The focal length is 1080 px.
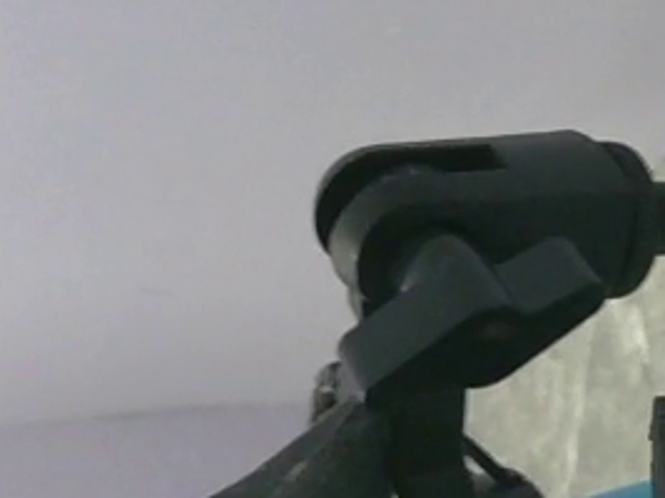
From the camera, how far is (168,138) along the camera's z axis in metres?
0.457

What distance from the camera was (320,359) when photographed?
84.2 cm

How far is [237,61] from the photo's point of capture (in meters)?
0.405

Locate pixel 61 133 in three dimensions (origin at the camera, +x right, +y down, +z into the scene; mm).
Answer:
(-101, -44, 446)

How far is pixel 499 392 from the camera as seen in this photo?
2.294 feet

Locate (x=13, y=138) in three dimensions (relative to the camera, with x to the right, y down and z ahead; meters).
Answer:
(-0.118, -0.042, 0.446)

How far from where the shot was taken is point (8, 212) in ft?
1.697

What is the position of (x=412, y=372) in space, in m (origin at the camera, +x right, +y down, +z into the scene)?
(0.010, 0.015, 0.130)

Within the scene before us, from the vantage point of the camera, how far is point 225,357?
0.795m

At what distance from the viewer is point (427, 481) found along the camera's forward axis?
0.485 ft

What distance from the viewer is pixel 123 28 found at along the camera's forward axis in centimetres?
37.7

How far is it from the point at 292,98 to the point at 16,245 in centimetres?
18.8

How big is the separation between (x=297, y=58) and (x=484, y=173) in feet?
0.885

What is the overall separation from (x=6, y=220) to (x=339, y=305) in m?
0.241

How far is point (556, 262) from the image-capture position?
133 millimetres

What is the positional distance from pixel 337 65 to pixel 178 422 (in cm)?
59.5

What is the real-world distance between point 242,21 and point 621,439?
30.6 centimetres
